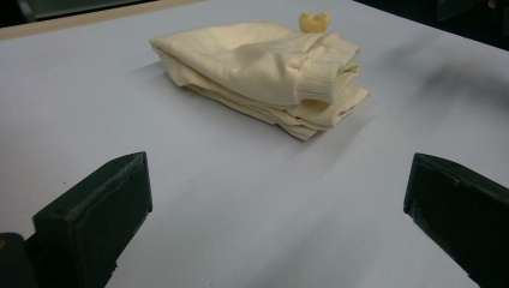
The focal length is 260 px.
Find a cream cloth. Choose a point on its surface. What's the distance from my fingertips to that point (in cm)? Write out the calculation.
Where the fingertips would meet: at (276, 161), depth ≈ 11.4 cm
Cream cloth: at (277, 72), depth ≈ 19.9 cm
Ahead = object depth - fingertip depth = 19.9 - 11.4 = 8.5 cm
Right of the fingertips ≈ 0.8 cm
Down from the fingertips ≈ -6.2 cm
Straight-line distance = √(ahead² + right² + down²) = √(8.5² + 0.8² + (-6.2)²) = 10.6 cm
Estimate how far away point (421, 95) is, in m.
0.32
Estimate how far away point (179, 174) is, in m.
0.20
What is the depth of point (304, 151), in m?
0.23
